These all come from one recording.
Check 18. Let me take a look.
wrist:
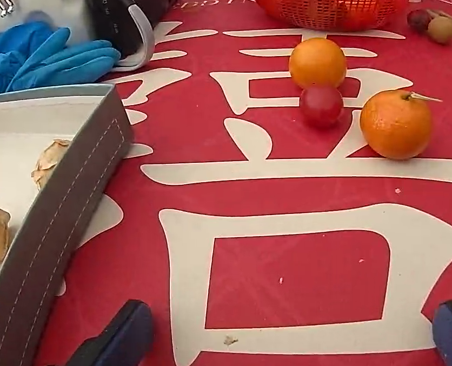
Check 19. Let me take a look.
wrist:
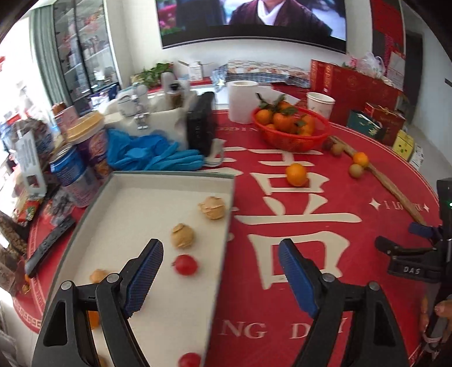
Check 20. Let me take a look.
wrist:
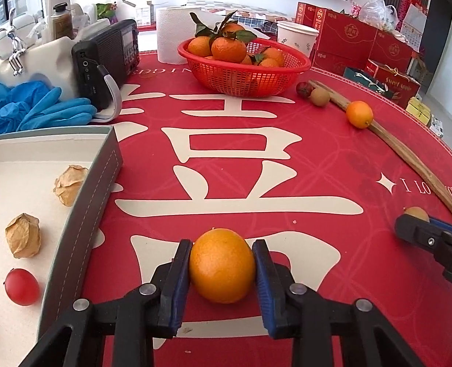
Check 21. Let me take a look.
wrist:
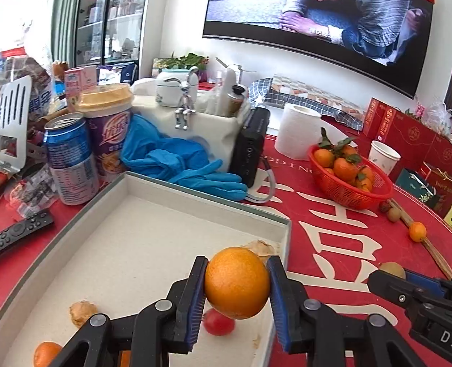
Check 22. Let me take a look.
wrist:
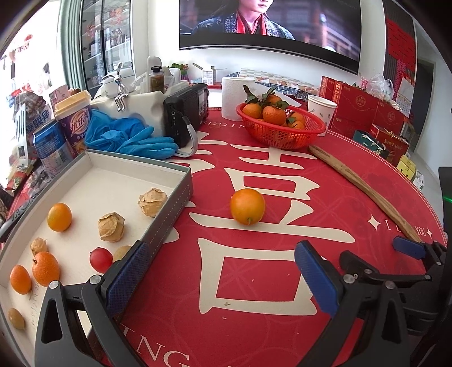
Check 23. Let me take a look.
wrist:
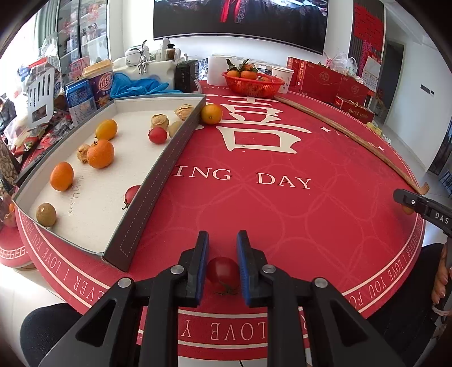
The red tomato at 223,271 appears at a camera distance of 9.8 centimeters.
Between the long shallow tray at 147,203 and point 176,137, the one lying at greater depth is point 176,137.
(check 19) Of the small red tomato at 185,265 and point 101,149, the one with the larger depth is point 101,149.
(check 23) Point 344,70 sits 102.6 centimeters from the camera.
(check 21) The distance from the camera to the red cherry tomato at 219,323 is 14.1 centimeters.
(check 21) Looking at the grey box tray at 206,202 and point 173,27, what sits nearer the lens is the grey box tray at 206,202.
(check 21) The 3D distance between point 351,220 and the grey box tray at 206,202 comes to 22.3 centimeters.
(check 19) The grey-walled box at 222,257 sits 16.9 centimeters from the camera.
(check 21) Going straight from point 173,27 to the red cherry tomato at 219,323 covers 219.3 centimeters.
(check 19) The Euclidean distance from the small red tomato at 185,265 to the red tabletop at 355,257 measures 20.5 centimeters.
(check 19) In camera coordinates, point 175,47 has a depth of 139.7 centimeters.
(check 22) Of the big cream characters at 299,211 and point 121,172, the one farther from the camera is point 121,172.
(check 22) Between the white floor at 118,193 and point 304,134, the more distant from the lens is point 304,134.
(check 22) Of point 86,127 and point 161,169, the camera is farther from point 86,127.
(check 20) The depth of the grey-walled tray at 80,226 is 10.4 centimeters.
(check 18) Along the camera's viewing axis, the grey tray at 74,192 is 13.4 centimeters out.
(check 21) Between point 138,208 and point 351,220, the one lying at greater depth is point 351,220.
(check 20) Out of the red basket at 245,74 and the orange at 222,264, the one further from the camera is the red basket.
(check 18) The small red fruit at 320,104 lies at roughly 15.6 centimeters from the camera.
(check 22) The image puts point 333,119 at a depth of 107.2 centimeters.
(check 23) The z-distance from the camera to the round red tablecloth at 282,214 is 15.1 centimeters.
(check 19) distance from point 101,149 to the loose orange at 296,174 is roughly 32.8 centimeters
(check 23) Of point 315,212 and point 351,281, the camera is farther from point 315,212.
